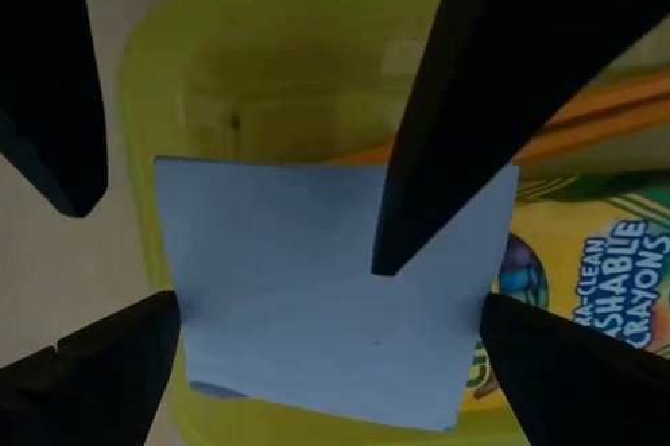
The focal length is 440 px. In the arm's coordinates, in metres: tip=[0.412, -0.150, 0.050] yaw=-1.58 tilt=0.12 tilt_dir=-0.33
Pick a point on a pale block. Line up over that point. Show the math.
Pale block: at (324, 310)
Where the gripper would land: (339, 316)
Error right in the image ≈ -0.004 m
Error up in the image ≈ 0.003 m
Image right, in the arm's axes = (cos(yaw), sin(yaw)) = (cos(-1.58), sin(-1.58)) = (-0.009, -1.000)
Image up, in the arm's axes = (-sin(yaw), cos(yaw)) = (1.000, -0.009)
Move = error right × image right + error up × image up = -0.004 × (-0.009, -1.000) + 0.003 × (1.000, -0.009) = (0.003, 0.004) m
Goal = tip + move = (0.412, -0.150) + (0.003, 0.004) = (0.415, -0.146) m
Distance to move = √(0.003² + 0.004²) = 0.005 m
Lined up already (within 0.02 m)? 0.005 < 0.02, so yes
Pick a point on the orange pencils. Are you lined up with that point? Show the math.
Orange pencils: at (646, 103)
Where the gripper would land: (339, 316)
Error right in the image ≈ 0.105 m
Error up in the image ≈ 0.055 m
Image right, in the arm's axes = (cos(yaw), sin(yaw)) = (cos(-1.58), sin(-1.58)) = (-0.009, -1.000)
Image up, in the arm's axes = (-sin(yaw), cos(yaw)) = (1.000, -0.009)
Move = error right × image right + error up × image up = 0.105 × (-0.009, -1.000) + 0.055 × (1.000, -0.009) = (0.054, -0.105) m
Goal = tip + move = (0.412, -0.150) + (0.054, -0.105) = (0.466, -0.255) m
Distance to move = √(0.054² + (-0.105)²) = 0.118 m
Lined up (within 0.02 m)? 0.118 ≥ 0.02, so no
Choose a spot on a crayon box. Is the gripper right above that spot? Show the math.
Crayon box: at (620, 297)
Where the gripper would land: (339, 316)
Error right in the image ≈ 0.099 m
Error up in the image ≈ -0.008 m (measured parallel to the ground, though from here the point appears above the landing spot)
Image right, in the arm's axes = (cos(yaw), sin(yaw)) = (cos(-1.58), sin(-1.58)) = (-0.009, -1.000)
Image up, in the arm's axes = (-sin(yaw), cos(yaw)) = (1.000, -0.009)
Move = error right × image right + error up × image up = 0.099 × (-0.009, -1.000) + (-0.008) × (1.000, -0.009) = (-0.009, -0.099) m
Goal = tip + move = (0.412, -0.150) + (-0.009, -0.099) = (0.403, -0.249) m
Distance to move = √((-0.009)² + (-0.099)²) = 0.099 m
Lined up (within 0.02 m)? 0.099 ≥ 0.02, so no
